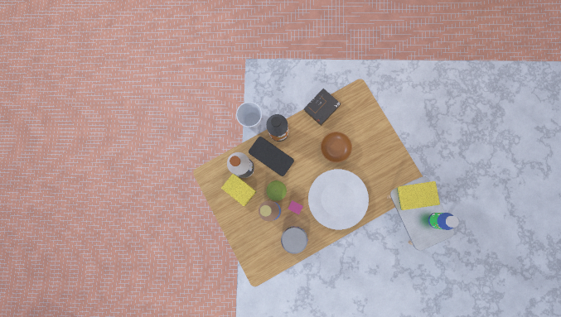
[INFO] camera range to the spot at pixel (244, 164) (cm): 120
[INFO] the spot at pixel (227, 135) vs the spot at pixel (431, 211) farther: spot at pixel (227, 135)
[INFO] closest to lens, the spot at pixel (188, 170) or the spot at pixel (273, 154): spot at pixel (273, 154)
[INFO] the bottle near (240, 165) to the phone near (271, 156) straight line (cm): 18
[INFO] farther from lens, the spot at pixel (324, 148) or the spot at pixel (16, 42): spot at pixel (16, 42)
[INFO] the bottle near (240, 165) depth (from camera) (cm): 118
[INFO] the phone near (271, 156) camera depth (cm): 134
